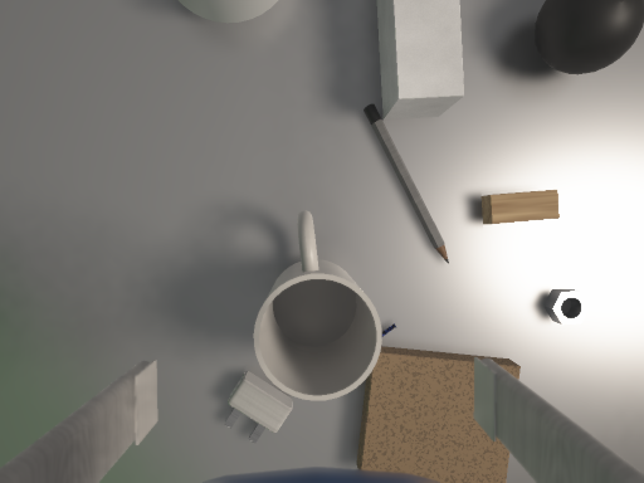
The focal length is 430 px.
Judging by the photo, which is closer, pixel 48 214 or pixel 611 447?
pixel 48 214

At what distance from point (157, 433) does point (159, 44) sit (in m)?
0.300

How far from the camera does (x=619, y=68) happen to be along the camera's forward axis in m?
0.341

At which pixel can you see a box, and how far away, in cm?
(428,419), 32.5 cm

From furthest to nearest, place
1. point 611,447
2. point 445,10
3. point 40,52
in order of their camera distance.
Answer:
point 611,447 > point 40,52 > point 445,10

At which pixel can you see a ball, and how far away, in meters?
(586, 33), 0.281 meters

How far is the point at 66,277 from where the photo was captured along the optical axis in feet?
1.086

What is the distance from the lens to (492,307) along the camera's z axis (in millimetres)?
344

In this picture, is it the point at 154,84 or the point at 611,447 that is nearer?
the point at 154,84

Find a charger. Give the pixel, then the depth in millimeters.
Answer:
(258,405), 320 millimeters

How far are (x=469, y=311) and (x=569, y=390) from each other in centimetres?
10.5

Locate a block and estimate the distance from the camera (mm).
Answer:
[520,206], 325 mm

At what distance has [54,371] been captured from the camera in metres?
0.333

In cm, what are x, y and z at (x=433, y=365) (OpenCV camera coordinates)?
(8.4, 9.3, 32.3)

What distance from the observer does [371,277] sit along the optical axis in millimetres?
340

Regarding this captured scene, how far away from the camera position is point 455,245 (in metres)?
0.341

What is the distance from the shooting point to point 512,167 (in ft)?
1.117

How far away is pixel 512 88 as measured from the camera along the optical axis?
33.8 centimetres

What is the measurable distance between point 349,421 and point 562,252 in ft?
0.716

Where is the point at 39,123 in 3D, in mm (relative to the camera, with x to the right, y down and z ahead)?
(-214, -89, 326)

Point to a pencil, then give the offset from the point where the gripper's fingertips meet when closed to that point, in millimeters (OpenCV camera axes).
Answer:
[405, 180], offset (66, -97, 182)

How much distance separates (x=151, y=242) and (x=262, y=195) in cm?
9.2

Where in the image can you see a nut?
(575, 310)
